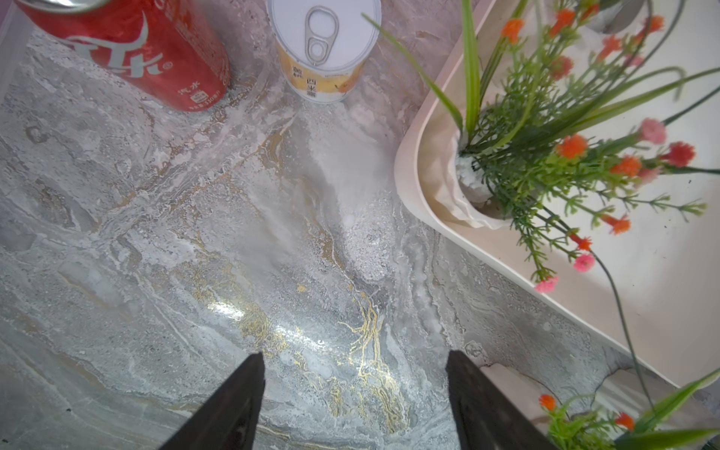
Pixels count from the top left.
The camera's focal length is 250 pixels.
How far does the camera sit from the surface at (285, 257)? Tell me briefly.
About 23.5 centimeters from the camera.
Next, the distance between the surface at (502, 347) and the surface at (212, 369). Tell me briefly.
Somewhere around 30.1 centimeters.
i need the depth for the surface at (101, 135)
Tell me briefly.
Looks like 20.2 centimeters.
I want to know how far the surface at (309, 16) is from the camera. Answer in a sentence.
The surface at (309, 16) sits about 16.4 centimeters away.
